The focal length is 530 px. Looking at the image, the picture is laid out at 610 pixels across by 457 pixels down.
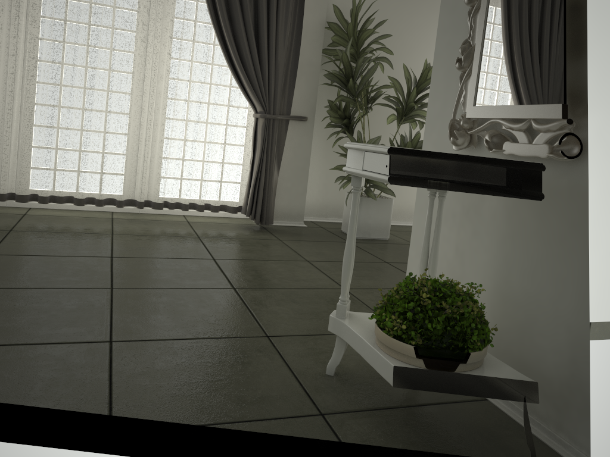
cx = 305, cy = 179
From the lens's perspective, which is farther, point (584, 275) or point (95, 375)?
point (95, 375)

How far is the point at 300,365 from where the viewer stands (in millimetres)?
1865

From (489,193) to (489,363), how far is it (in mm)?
493

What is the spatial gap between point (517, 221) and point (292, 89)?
290cm

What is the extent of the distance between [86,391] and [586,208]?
153cm

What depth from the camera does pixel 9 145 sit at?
3795 mm

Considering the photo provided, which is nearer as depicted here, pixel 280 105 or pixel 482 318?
pixel 482 318

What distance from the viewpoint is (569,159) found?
1.49 m

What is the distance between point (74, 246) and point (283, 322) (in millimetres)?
1593

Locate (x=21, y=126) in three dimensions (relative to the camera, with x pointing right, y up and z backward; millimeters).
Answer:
(-2088, 386, -3869)

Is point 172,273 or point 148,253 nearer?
point 172,273

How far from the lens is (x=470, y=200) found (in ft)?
6.45

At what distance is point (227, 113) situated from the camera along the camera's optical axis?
14.1ft

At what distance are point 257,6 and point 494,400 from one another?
3433 millimetres

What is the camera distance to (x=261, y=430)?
143 centimetres

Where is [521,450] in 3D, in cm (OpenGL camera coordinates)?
(61, -76, -147)

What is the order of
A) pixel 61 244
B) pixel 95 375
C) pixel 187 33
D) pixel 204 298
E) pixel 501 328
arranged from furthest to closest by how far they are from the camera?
pixel 187 33
pixel 61 244
pixel 204 298
pixel 501 328
pixel 95 375

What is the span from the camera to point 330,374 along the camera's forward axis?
1.81 metres

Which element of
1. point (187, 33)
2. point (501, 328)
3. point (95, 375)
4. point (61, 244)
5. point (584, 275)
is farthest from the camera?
point (187, 33)

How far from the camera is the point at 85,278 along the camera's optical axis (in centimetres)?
257

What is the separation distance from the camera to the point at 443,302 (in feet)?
4.81

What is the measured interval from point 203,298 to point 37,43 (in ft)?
8.15

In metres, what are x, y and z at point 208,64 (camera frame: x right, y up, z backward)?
(-0.79, 0.93, -4.27)
